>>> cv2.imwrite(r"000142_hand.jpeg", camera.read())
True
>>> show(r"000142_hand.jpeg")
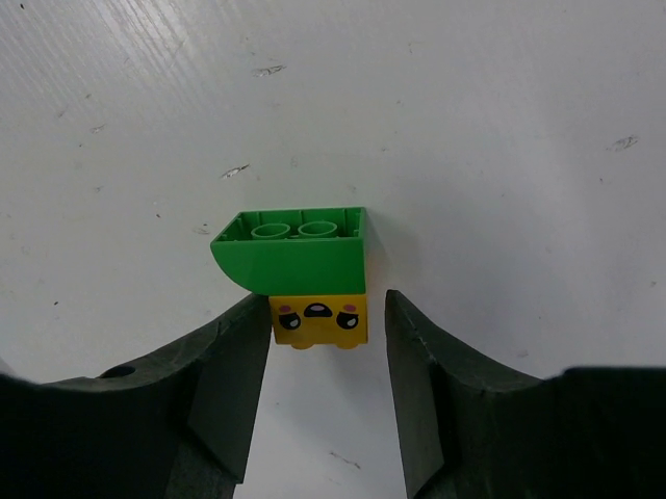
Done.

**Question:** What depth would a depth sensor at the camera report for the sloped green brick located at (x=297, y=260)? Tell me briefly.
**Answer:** Roughly 125 millimeters.

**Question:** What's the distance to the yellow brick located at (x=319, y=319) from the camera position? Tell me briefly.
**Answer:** 134 millimeters, roughly.

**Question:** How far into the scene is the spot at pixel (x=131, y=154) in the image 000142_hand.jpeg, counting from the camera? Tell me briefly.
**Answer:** Approximately 148 millimeters.

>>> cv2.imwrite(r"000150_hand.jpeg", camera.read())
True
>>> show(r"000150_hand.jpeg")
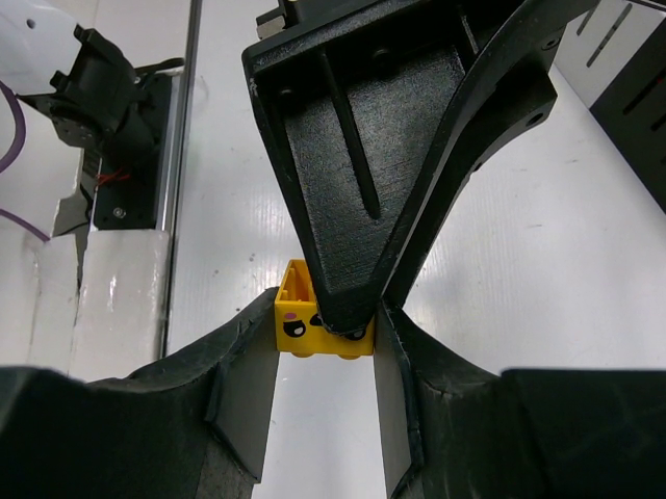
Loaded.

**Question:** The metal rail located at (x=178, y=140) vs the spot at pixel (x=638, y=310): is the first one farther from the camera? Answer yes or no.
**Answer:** yes

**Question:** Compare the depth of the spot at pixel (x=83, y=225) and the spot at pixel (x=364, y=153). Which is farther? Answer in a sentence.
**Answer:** The spot at pixel (x=83, y=225) is the more distant one.

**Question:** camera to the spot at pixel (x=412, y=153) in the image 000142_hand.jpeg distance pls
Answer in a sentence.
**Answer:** Its depth is about 140 millimeters.

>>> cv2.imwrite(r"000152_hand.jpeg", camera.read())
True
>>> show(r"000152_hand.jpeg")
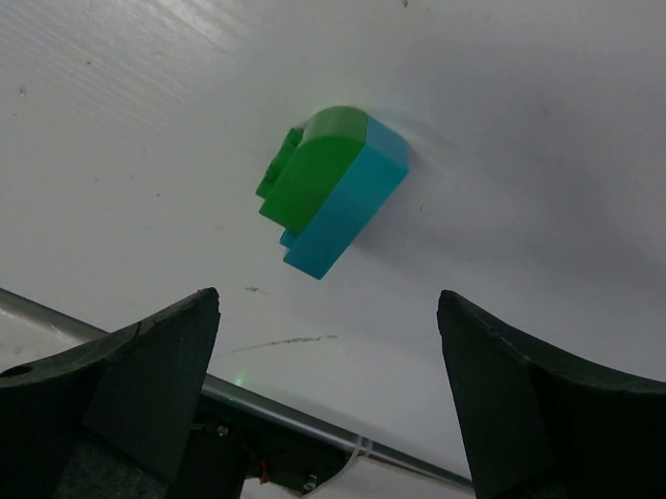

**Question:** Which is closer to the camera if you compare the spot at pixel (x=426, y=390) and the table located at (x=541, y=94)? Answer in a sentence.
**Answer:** It looks like the table located at (x=541, y=94) is nearer.

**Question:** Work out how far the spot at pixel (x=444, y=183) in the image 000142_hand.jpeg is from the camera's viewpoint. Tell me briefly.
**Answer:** Maybe 144 millimeters.

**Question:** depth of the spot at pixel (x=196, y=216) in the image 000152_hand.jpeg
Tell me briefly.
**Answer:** 203 millimeters.

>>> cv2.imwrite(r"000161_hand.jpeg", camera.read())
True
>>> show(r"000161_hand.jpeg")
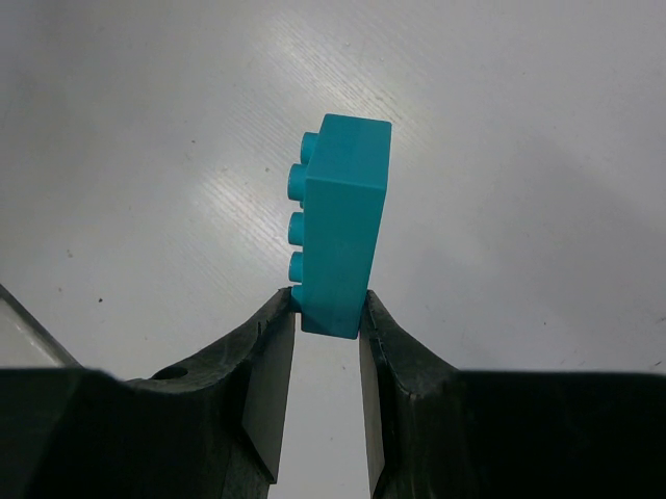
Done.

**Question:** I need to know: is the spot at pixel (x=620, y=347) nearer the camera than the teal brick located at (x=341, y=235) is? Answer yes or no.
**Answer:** no

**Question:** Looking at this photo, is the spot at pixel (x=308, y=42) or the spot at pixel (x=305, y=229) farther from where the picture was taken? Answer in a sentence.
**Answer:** The spot at pixel (x=308, y=42) is deeper.

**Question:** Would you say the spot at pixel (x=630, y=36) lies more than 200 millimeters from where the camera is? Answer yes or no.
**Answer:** yes

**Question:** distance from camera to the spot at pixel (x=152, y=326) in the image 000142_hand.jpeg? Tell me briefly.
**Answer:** Roughly 179 millimeters from the viewpoint.

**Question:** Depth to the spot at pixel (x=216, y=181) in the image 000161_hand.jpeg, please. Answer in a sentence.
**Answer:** The spot at pixel (x=216, y=181) in the image 000161_hand.jpeg sits about 363 millimeters away.

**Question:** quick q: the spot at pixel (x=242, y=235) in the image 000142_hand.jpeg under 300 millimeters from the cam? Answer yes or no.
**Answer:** yes

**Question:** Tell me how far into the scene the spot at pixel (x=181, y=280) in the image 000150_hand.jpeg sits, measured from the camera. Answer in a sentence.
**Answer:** I'd estimate 433 millimeters.

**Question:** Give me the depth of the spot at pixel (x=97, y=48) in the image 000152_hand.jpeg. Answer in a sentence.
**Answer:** The camera is 159 millimeters from the spot at pixel (x=97, y=48) in the image 000152_hand.jpeg.

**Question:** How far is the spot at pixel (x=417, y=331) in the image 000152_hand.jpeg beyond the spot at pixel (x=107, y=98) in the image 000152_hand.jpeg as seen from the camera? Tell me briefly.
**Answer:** By about 67 millimeters.

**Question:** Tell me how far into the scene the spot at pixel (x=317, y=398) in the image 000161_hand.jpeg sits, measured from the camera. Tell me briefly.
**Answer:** Roughly 365 millimeters.

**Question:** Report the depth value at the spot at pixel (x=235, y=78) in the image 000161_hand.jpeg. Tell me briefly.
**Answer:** 350 millimeters.

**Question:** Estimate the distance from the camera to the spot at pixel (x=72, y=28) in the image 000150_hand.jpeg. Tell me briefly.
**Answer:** Around 329 millimeters.

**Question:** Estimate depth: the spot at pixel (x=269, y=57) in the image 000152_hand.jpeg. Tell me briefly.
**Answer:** 156 millimeters.

